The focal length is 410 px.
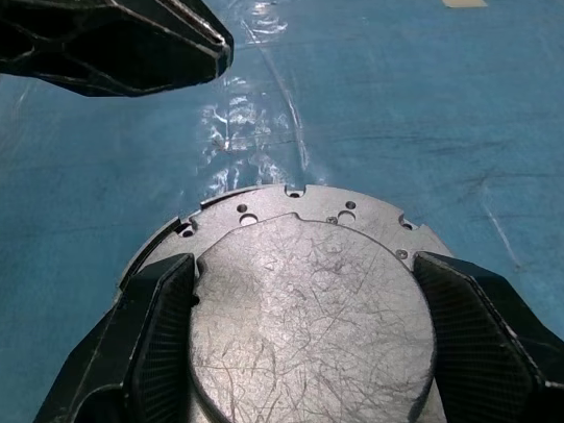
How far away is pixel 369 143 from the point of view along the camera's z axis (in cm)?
18.6

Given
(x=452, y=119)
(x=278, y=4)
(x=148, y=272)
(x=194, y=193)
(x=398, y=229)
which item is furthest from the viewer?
(x=278, y=4)

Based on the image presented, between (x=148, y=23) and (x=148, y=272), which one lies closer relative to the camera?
(x=148, y=23)

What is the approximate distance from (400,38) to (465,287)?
194 millimetres

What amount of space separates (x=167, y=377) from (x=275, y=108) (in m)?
0.15

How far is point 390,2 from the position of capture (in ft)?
0.85

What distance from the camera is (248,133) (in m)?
0.19

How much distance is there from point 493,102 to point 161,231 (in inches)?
6.68

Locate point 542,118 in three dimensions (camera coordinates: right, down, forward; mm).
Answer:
(118, -42, 194)

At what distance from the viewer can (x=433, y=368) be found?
0.266 ft

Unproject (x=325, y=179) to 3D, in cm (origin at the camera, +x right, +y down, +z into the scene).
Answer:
(1.8, -1.3, 17.3)

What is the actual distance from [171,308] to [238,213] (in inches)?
1.65

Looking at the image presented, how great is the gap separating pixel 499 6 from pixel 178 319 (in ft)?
0.88

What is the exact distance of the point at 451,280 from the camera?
85mm

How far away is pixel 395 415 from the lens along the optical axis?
2.92 inches

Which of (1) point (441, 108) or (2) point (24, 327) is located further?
(1) point (441, 108)

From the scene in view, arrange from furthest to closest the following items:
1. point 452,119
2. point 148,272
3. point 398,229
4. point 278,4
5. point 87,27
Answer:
1. point 278,4
2. point 452,119
3. point 398,229
4. point 148,272
5. point 87,27

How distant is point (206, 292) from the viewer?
0.303ft

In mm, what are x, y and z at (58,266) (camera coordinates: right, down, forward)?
(-82, 20, 144)

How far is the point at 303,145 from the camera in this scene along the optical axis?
0.608 ft

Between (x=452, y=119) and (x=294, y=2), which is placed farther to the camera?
(x=294, y=2)

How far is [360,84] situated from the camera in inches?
8.29
